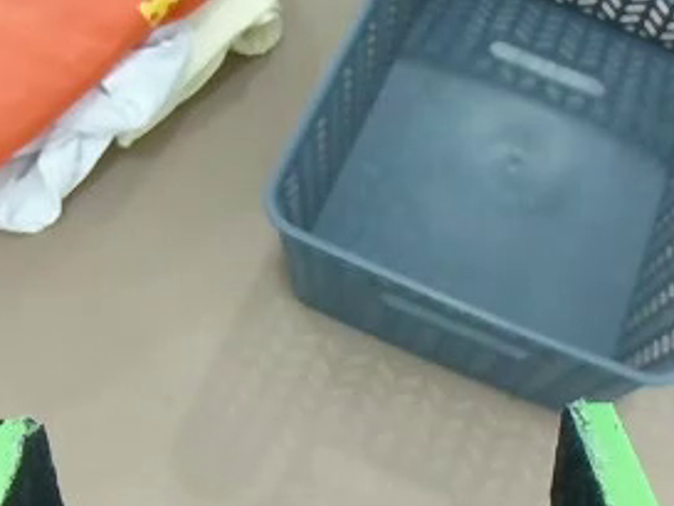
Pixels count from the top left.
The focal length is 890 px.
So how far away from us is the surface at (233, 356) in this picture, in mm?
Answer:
Around 524 mm.
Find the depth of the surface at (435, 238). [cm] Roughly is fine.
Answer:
I'd estimate 55 cm.
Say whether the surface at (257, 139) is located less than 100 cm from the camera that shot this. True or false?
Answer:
True.
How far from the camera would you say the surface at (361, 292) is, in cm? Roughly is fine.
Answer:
Roughly 46 cm.
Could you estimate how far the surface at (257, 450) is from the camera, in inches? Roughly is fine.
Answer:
About 20 in.
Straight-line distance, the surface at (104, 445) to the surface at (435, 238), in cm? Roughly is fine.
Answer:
Close to 23 cm.
